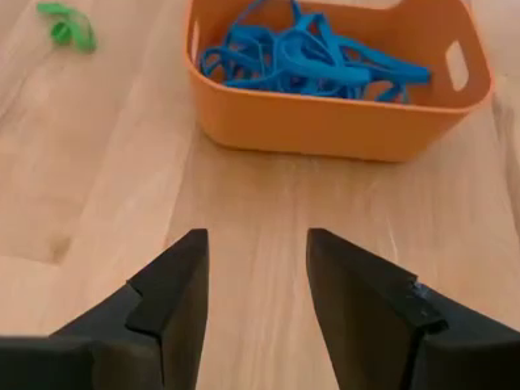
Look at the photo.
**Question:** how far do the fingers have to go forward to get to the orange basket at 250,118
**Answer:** 11.7 centimetres

